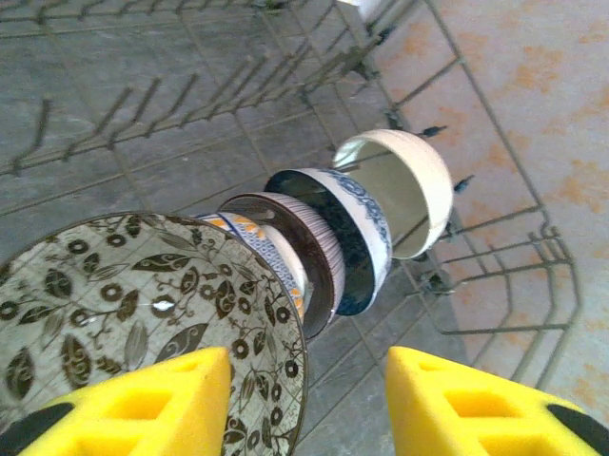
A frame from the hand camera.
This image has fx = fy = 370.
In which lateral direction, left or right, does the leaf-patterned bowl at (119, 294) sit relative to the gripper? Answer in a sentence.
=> For alignment with the leaf-patterned bowl at (119, 294), the direction of travel is left.
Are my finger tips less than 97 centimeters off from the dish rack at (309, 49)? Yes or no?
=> Yes
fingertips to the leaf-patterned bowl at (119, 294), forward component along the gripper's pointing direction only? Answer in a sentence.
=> The forward offset of the leaf-patterned bowl at (119, 294) from the gripper's fingertips along the gripper's axis is 0.065 meters.
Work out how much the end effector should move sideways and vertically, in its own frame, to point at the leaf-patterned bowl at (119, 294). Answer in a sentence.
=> The in-plane displacement from the gripper axis to the leaf-patterned bowl at (119, 294) amounts to 0.084 meters left and 0.026 meters down.
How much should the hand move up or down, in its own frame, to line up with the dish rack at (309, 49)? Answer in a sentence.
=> The up/down move of the end effector in its own frame that lines it up with the dish rack at (309, 49) is 0.067 meters up.
